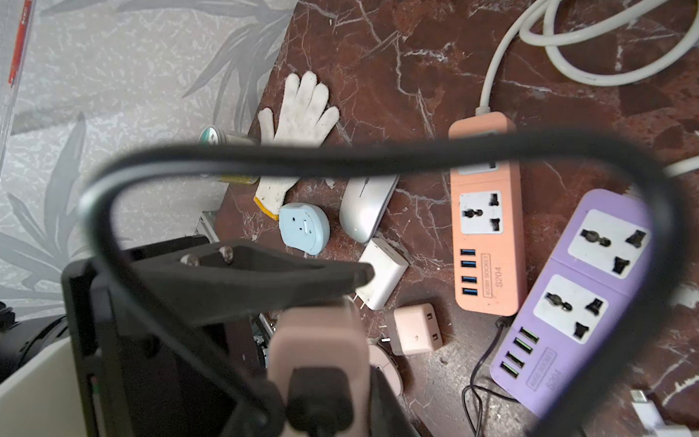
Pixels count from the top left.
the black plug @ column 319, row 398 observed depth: 74 mm
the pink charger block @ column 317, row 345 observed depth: 80 mm
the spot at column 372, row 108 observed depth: 407 mm
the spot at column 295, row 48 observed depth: 503 mm
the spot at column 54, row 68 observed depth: 392 mm
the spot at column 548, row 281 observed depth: 267 mm
